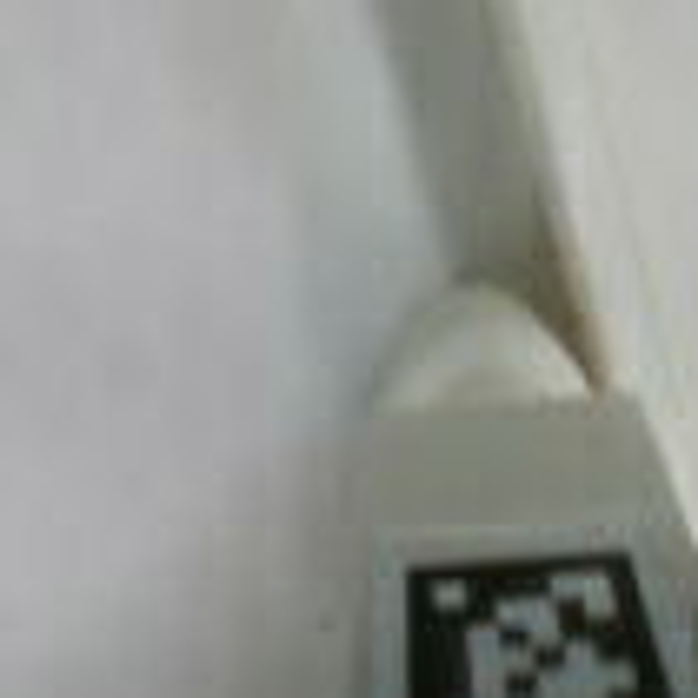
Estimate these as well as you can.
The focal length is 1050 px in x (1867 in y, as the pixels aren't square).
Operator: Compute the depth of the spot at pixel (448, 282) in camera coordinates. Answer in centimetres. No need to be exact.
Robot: 15 cm
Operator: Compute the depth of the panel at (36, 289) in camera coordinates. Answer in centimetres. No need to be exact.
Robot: 15 cm
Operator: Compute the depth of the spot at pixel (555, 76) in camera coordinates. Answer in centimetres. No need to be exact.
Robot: 12 cm
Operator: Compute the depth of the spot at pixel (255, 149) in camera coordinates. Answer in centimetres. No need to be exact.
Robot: 15 cm
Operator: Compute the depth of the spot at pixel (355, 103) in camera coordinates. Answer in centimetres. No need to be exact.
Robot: 15 cm
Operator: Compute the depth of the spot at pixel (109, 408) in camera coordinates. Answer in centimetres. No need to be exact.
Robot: 15 cm
